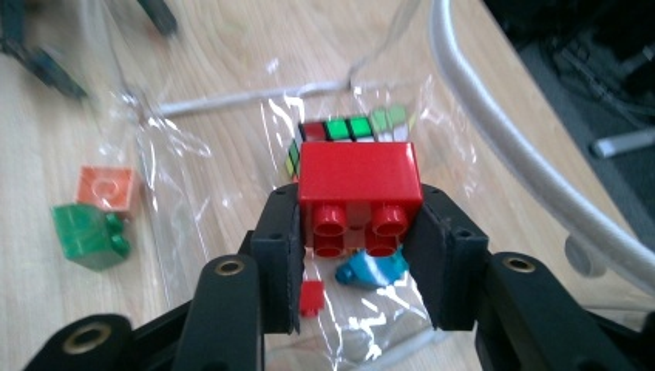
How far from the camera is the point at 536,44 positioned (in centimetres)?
161.0

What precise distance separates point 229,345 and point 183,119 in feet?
0.873

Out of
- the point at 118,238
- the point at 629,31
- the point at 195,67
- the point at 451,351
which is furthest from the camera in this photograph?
the point at 629,31

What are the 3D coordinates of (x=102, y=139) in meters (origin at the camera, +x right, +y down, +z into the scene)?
(-0.172, -0.036, 0.256)

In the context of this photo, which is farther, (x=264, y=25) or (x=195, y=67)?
(x=264, y=25)

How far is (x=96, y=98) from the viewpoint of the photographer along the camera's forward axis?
0.879 ft

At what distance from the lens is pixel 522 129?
384 millimetres

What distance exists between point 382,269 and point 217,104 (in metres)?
0.193

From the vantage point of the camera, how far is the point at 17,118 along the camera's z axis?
246mm

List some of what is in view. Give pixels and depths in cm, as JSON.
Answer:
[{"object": "red brick", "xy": [359, 194], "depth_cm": 7.9}]

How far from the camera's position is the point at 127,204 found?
8.63 inches

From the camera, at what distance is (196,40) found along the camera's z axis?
0.314 metres

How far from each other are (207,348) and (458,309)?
52 millimetres

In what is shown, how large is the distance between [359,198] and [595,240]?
0.061m

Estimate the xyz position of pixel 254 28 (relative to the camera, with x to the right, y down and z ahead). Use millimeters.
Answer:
(-73, -159, 337)

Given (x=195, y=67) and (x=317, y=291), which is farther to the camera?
(x=195, y=67)

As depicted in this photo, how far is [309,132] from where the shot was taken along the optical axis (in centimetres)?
23.8

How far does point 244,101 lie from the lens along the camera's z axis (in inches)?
11.75
